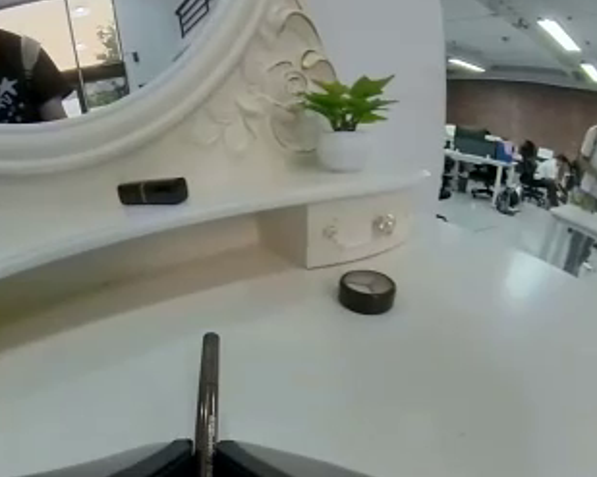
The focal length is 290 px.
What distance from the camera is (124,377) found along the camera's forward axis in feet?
0.53

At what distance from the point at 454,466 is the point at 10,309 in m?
0.42

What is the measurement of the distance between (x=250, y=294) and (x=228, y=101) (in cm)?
22.0

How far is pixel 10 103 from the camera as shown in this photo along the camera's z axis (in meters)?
0.20

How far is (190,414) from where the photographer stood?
14.2 cm

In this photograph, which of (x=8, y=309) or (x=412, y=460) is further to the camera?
(x=8, y=309)

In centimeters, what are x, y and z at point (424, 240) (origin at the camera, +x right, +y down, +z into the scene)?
(17.1, -0.1, 40.9)

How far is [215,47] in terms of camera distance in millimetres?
290

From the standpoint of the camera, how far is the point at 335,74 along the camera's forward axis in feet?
1.28

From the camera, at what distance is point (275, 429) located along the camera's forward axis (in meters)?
0.14

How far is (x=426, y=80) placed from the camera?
1.742ft

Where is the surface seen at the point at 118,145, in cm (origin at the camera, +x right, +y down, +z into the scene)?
(-17.1, -10.1, 25.6)

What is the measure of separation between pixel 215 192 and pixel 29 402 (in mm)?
242

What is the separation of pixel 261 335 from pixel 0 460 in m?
0.20

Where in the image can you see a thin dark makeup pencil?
(207,385)

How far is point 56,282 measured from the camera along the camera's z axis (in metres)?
0.25

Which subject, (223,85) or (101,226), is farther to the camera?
(223,85)

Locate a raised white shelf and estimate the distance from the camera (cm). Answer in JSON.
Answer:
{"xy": [78, 244], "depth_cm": 17.3}
